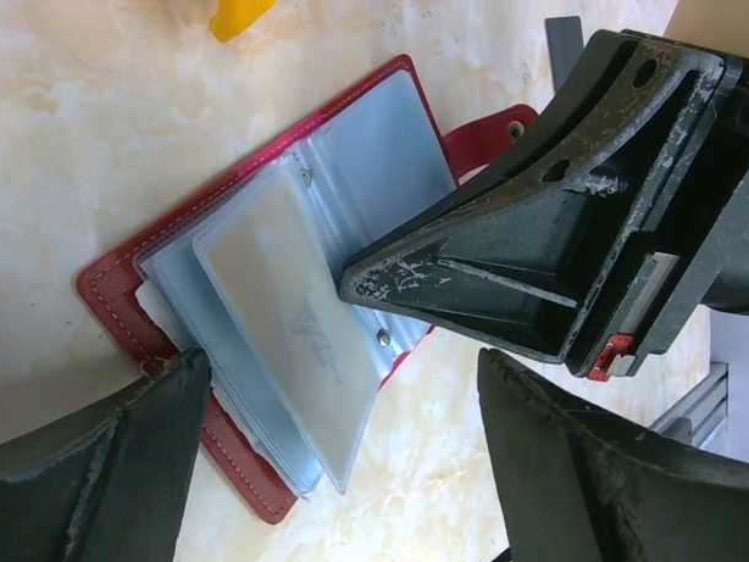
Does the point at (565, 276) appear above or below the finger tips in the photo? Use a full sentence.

In the photo, the point at (565, 276) is above the finger tips.

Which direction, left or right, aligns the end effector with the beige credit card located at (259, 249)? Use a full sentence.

Aligning the TCP with the beige credit card located at (259, 249) requires a shift to the left.

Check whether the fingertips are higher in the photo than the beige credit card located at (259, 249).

No.

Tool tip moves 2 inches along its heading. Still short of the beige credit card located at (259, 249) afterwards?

no

